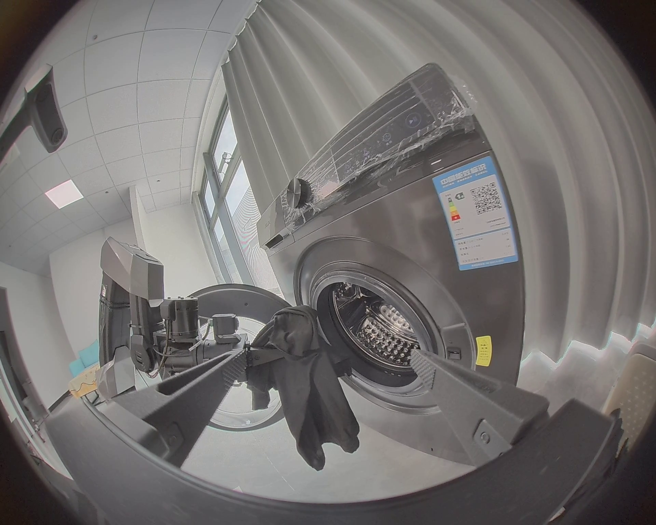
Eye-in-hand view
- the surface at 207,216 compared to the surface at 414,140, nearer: The surface at 414,140.
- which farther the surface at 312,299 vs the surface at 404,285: The surface at 312,299.
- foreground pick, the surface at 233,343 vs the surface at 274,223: The surface at 233,343.
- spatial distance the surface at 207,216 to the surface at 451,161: 420.8 centimeters.
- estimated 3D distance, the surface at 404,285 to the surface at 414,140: 19.2 centimeters.
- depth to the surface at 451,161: 14.5 centimeters.
